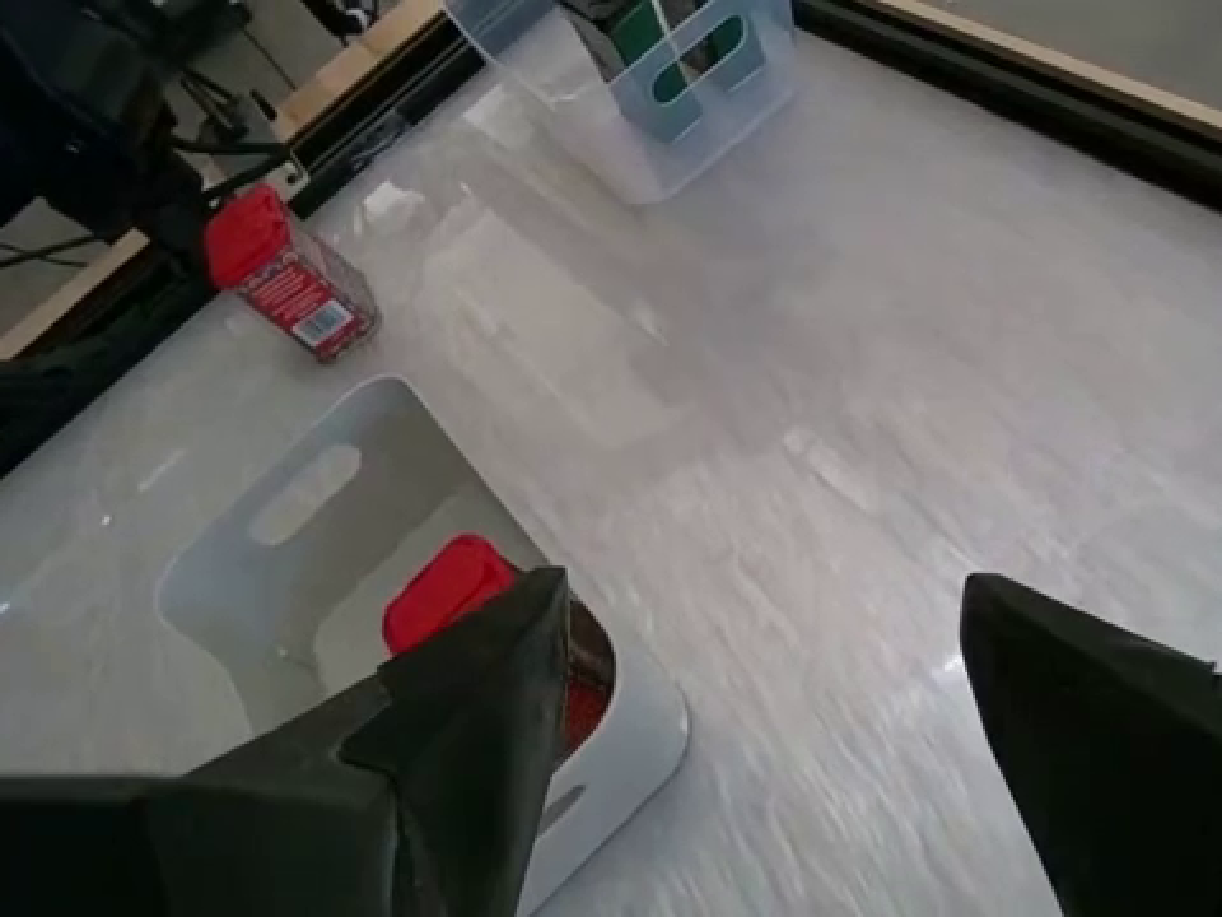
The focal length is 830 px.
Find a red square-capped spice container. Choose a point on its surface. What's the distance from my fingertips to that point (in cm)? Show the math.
Where the fingertips would meet: pixel (773, 605), depth ≈ 10.9 cm
Red square-capped spice container: pixel (271, 263), depth ≈ 44.4 cm
Forward = object depth - fingertip depth = 44.4 - 10.9 = 33.5 cm
Right of the fingertips ≈ -23.8 cm
Down from the fingertips ≈ -12.6 cm
Total distance = sqrt(forward^2 + right^2 + down^2) = sqrt(33.5^2 + (-23.8)^2 + (-12.6)^2) = 43.0 cm
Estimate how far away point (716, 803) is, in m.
0.298
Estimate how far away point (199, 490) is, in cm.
49.9
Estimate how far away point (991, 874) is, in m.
0.256
